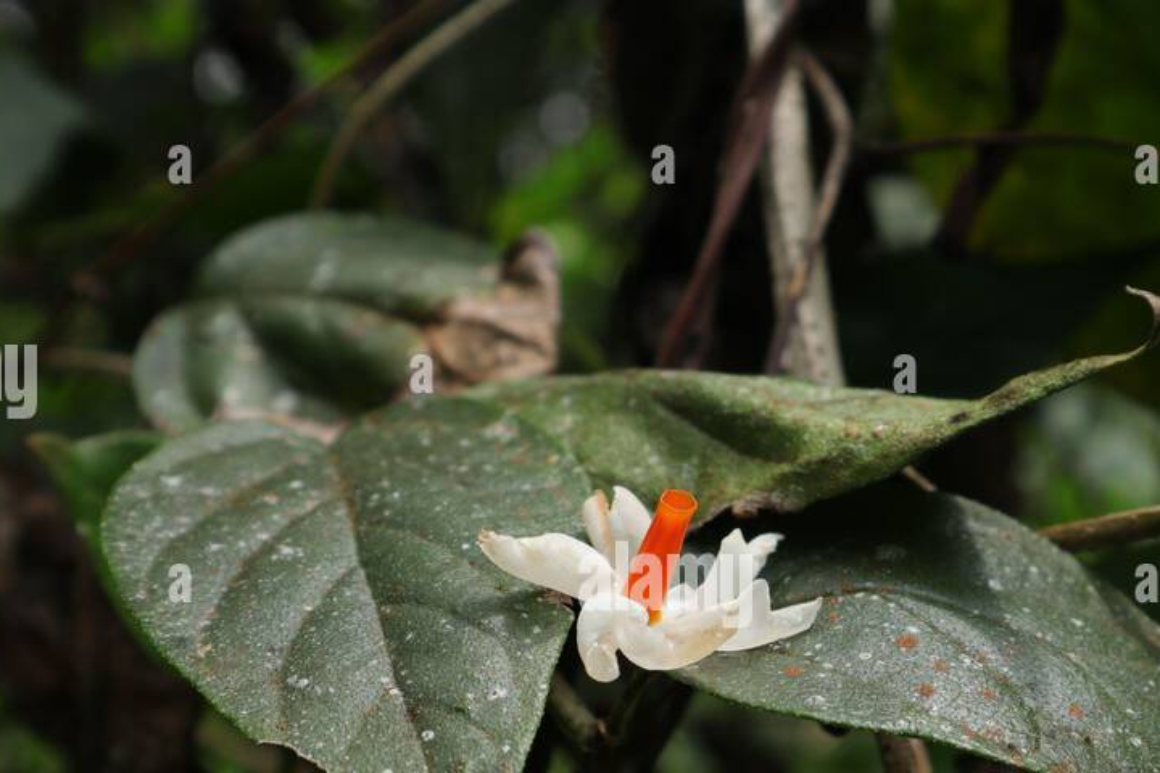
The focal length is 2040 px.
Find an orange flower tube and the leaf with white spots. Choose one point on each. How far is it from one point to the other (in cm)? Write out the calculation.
Orange flower tube: at (659, 551), depth: about 16.2 cm
Leaf with white spots: at (769, 427), depth: about 17.2 cm
Gap in the image plane: about 1.4 cm
Depth gap = 17.2 - 16.2 = 1.0 cm
Distance = sqrt(gap in the image plane^2 + depth gap^2) = sqrt(1.4^2 + 1.0^2) = 1.7 cm
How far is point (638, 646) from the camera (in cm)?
15.9
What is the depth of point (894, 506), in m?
0.18
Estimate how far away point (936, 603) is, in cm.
16.8
